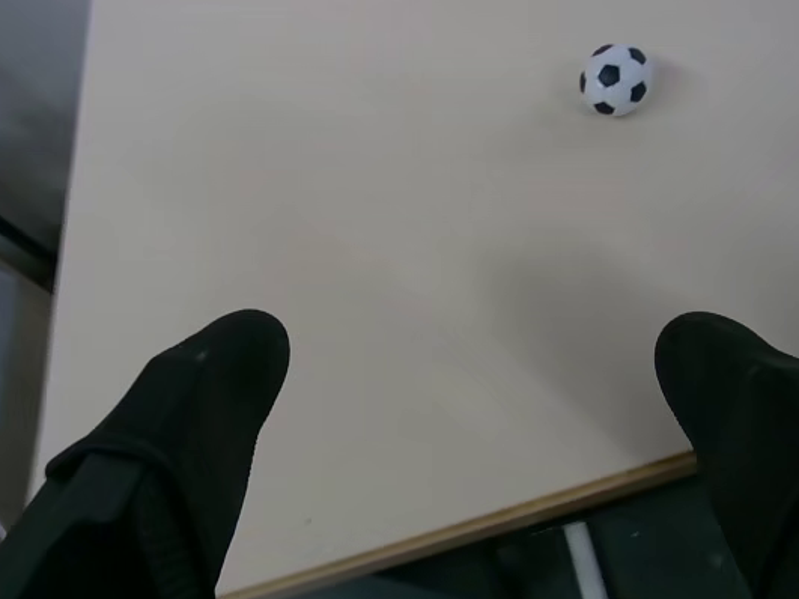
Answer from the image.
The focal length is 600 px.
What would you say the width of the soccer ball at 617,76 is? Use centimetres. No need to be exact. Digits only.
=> 2
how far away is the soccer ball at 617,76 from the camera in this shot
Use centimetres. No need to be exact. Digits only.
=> 18
